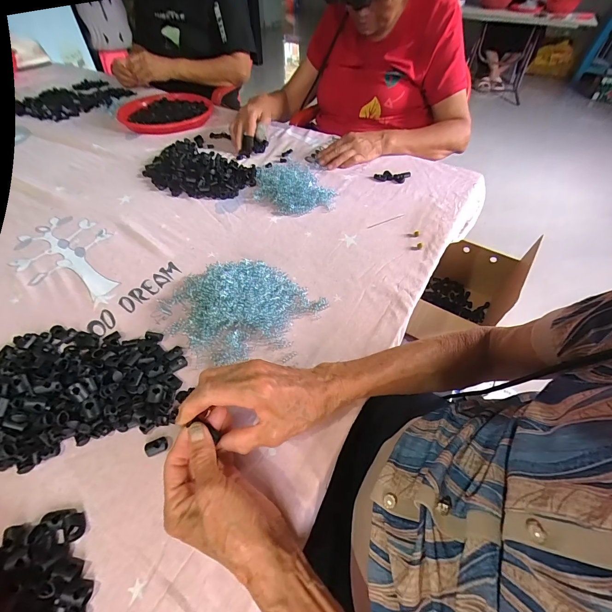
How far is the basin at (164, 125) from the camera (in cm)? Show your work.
Edge pixels: (116, 113), (212, 113)
Physical size ~ 26.2 cm
Apparent size = 212 - 116 = 96 px
Focal length ~ 310 px
Depth = focal length * physical size / apparent size = 310 * 26.2 / 96 = 84.6 cm
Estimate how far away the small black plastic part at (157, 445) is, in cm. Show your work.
Edge pixels: (144, 451), (168, 441)
Physical size ~ 2.7 cm
Apparent size = sqrt((168 - 144)**2 + (451 - 441)**2) = 26 px
Depth = focal length * physical size / apparent size = 310 * 2.7 / 26 = 32.2 cm
